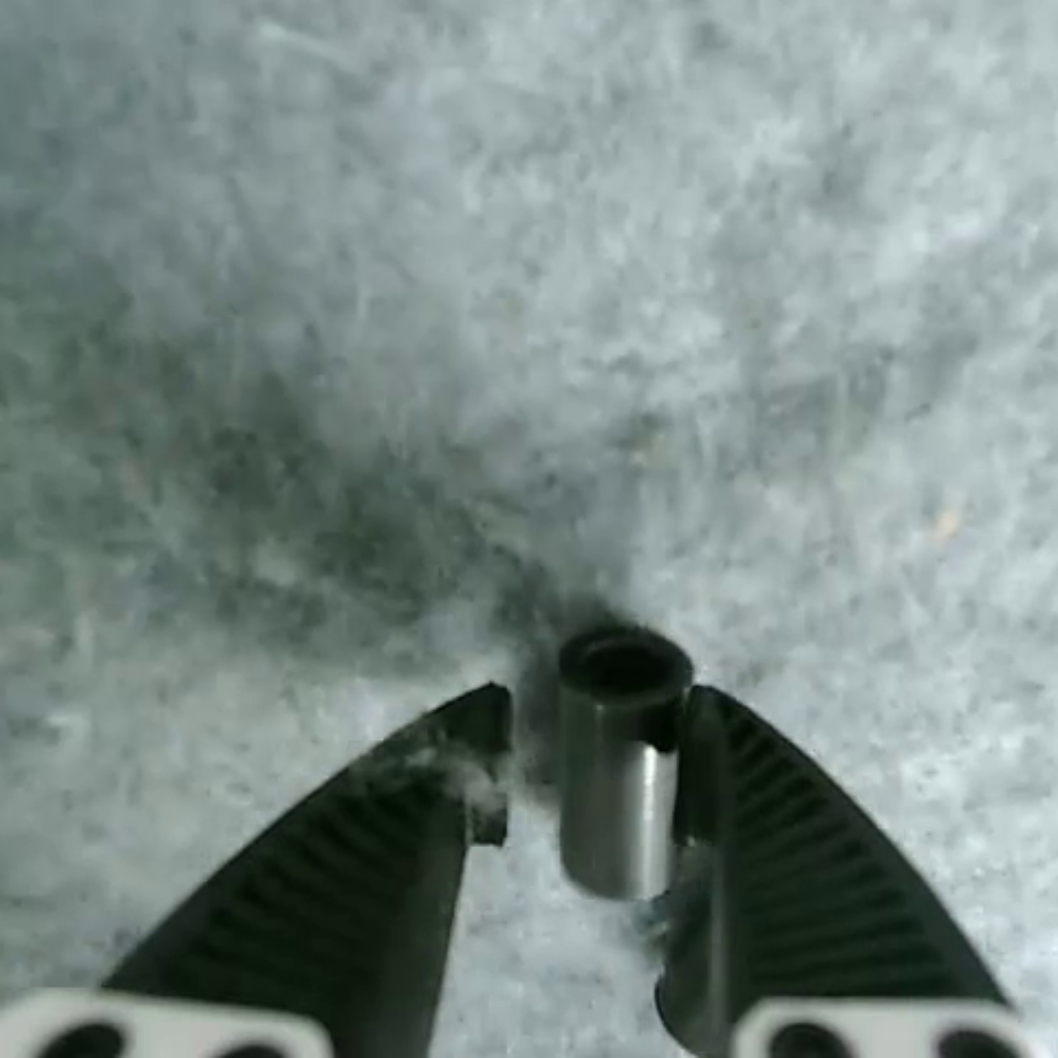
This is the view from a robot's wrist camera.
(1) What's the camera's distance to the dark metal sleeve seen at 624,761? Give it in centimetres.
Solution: I'd estimate 12 cm.
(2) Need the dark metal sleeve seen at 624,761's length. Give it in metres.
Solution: 0.03 m end to end.
